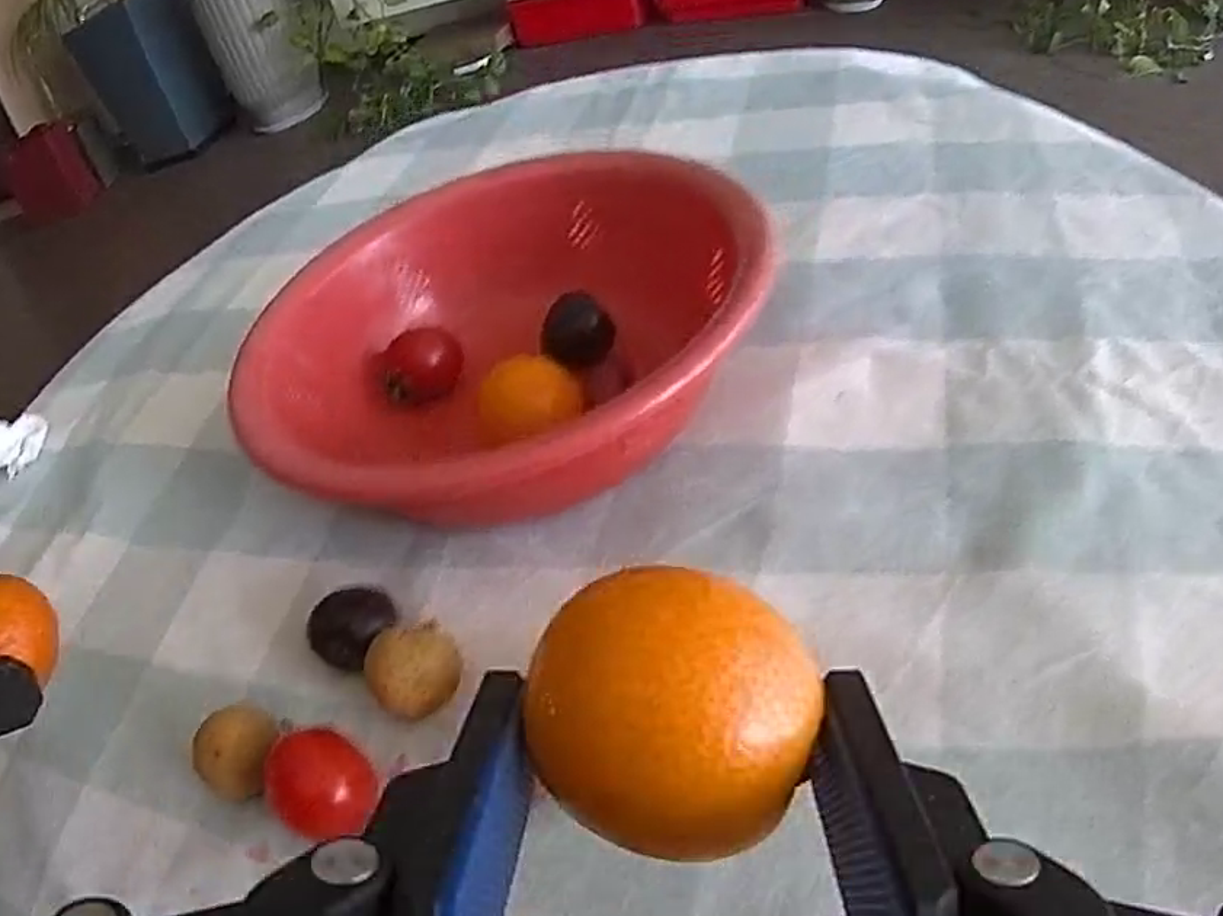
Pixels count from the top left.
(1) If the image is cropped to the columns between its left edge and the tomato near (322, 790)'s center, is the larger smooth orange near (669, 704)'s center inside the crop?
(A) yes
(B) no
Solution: B
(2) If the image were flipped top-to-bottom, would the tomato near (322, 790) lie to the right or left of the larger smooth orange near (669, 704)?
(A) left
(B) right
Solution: A
